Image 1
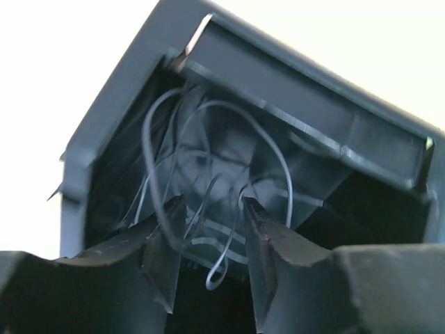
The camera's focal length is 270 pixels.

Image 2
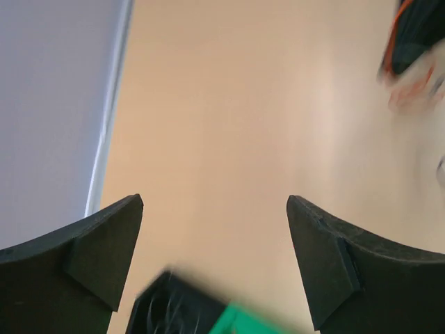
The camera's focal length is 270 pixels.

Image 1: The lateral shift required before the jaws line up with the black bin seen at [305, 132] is 33 mm to the right.
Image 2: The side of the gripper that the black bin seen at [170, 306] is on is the left.
